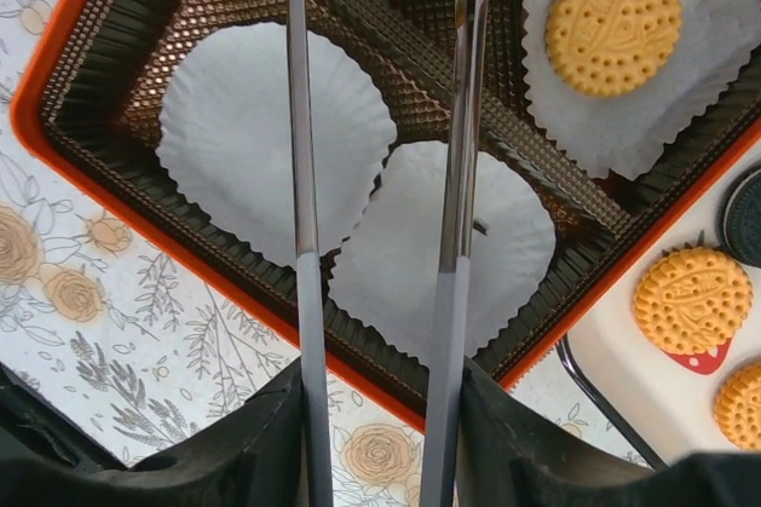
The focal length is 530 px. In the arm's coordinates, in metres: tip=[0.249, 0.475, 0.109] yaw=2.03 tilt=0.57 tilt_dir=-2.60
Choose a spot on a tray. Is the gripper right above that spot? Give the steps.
Tray: at (116, 42)
Spot straight below the gripper: (397, 273)
Error right in the picture: about -0.100 m
Error up in the picture: about 0.094 m
Picture right, in the arm's axes = (cos(yaw), sin(yaw)) = (cos(2.03), sin(2.03)) = (-0.443, 0.896)
Picture up, in the arm's axes = (-sin(yaw), cos(yaw)) = (-0.896, -0.443)
Move = error right * picture right + error up * picture up = -0.100 * (-0.443, 0.896) + 0.094 * (-0.896, -0.443) = (-0.040, -0.131) m
Target = tip + move = (0.249, 0.475) + (-0.040, -0.131) = (0.209, 0.344) m
Length of the move = sqrt((-0.040)^2 + (-0.131)^2) = 0.137 m
Lined up (within 0.02 m)? 0.137 >= 0.02, so no
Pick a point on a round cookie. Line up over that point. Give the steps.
Round cookie: at (693, 291)
Spot straight below the gripper: (397, 273)
Error right in the picture: about 0.130 m
Error up in the picture: about -0.004 m
Picture right, in the arm's axes = (cos(yaw), sin(yaw)) = (cos(2.03), sin(2.03)) = (-0.443, 0.896)
Picture up, in the arm's axes = (-sin(yaw), cos(yaw)) = (-0.896, -0.443)
Move = error right * picture right + error up * picture up = 0.130 * (-0.443, 0.896) + (-0.004) * (-0.896, -0.443) = (-0.054, 0.118) m
Target = tip + move = (0.249, 0.475) + (-0.054, 0.118) = (0.195, 0.593) m
Length of the move = sqrt((-0.054)^2 + 0.118^2) = 0.130 m
Already lined up (within 0.02 m)? 0.130 >= 0.02, so no
